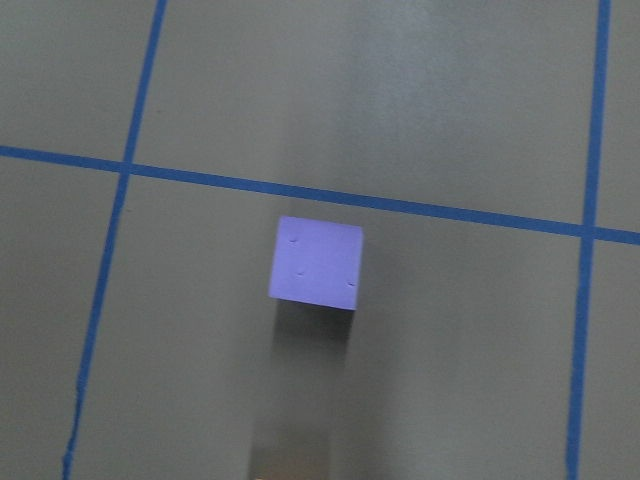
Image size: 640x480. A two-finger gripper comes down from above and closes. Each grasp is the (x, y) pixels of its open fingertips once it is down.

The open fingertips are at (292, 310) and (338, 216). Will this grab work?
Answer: Yes

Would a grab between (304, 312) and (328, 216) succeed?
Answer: Yes

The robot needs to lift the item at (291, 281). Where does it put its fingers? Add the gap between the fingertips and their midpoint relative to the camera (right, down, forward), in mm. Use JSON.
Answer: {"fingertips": [[270, 257], [376, 271]], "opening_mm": 83, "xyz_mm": [2, 20, 356]}

